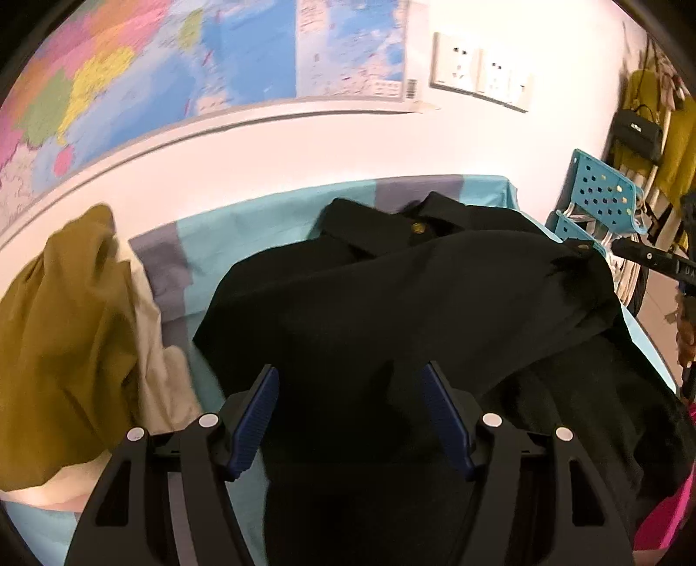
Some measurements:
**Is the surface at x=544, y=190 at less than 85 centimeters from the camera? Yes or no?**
Yes.

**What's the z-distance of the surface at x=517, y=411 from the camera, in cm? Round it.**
Somewhere near 16 centimeters.

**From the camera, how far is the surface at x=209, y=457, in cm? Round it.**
The surface at x=209, y=457 sits about 5 centimeters away.

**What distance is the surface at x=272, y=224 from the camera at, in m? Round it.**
It's about 0.29 meters away.

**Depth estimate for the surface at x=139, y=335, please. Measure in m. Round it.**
The camera is 0.15 meters from the surface at x=139, y=335.

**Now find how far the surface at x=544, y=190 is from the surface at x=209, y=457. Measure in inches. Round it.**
About 31 inches, straight-line.

